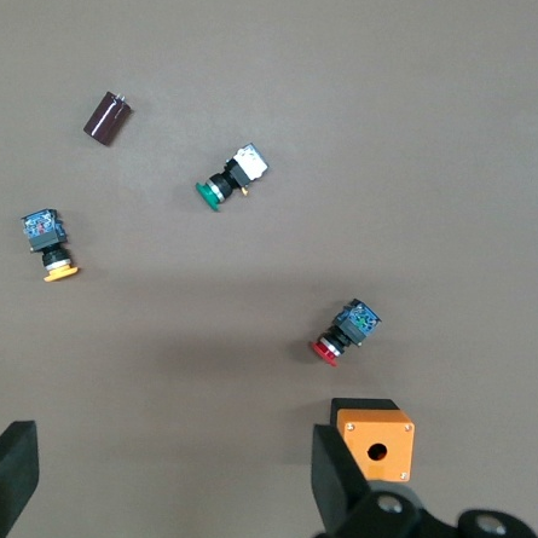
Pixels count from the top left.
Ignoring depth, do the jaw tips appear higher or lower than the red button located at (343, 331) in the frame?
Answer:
Lower
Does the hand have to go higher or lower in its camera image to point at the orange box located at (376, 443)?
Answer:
down
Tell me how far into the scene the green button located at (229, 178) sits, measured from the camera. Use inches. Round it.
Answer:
20
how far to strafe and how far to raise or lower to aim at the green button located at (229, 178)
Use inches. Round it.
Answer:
right by 1, then up by 4
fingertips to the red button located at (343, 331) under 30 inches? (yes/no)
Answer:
Yes
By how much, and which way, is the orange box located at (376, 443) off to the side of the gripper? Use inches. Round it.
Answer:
right by 8
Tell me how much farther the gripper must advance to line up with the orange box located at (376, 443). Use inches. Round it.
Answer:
13
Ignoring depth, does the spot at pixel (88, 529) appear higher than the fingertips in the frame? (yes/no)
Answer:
No
